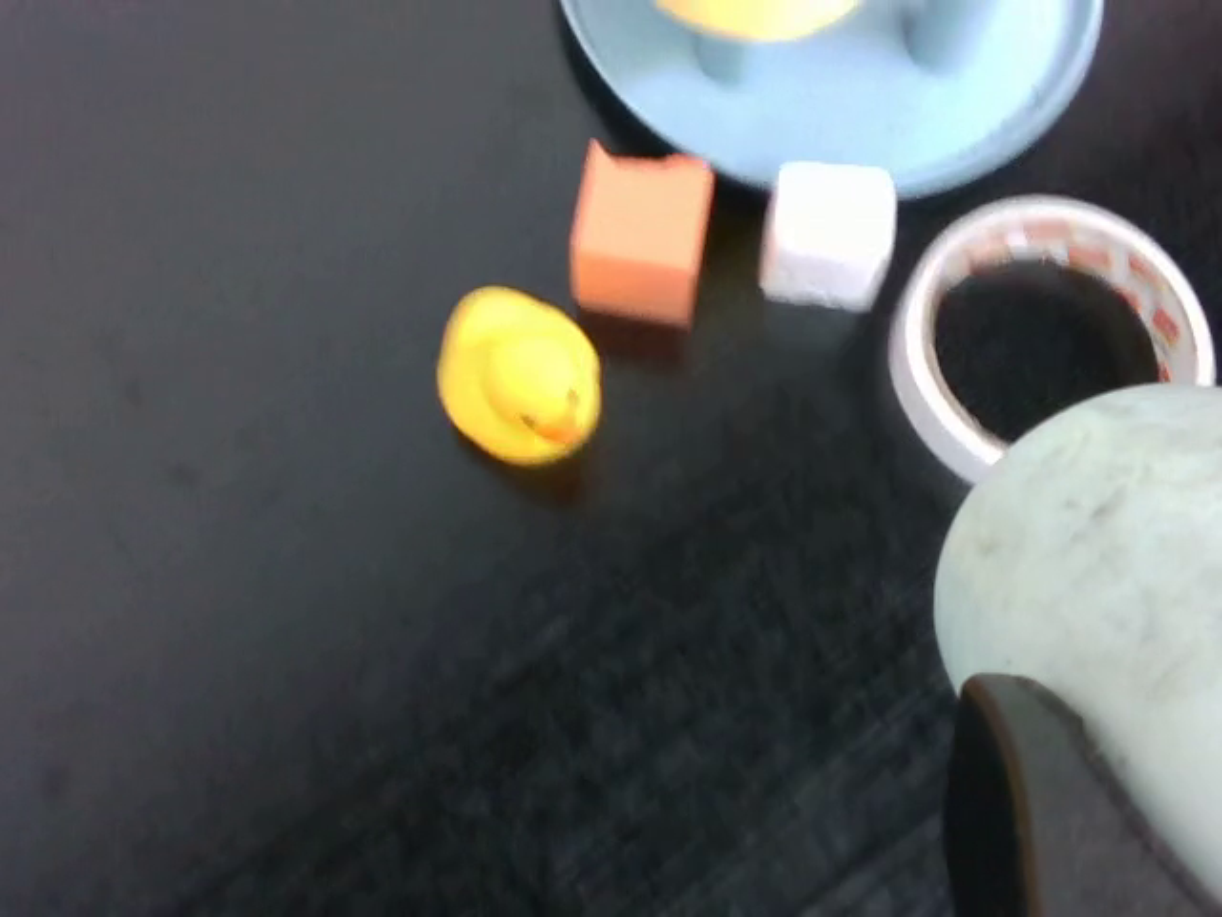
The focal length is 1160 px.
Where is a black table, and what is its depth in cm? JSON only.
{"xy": [249, 574], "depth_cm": 33.2}
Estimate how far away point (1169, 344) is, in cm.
35.9
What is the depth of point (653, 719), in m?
0.323
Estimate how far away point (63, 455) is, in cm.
34.3
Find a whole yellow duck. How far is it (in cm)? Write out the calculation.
Pixel: (518, 375)
Edge pixels: (439, 359), (602, 400)
Apparent size = sqrt((602 - 439)^2 + (400 - 359)^2) = 168 px
True size ≈ 4.9 cm
Distance from the camera = focal length * true size / apparent size = 1160 * 4.9 / 168 = 33.8 cm
